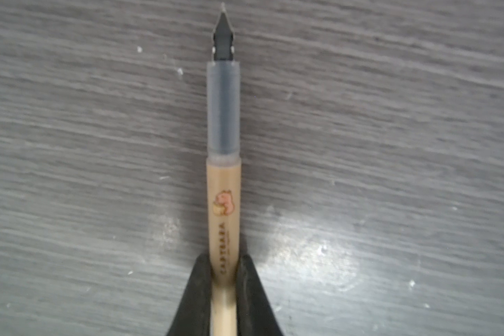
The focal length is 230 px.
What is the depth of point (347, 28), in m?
0.073
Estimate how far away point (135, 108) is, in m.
0.082
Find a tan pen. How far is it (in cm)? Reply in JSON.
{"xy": [223, 228], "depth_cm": 8.1}
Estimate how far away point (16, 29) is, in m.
0.078
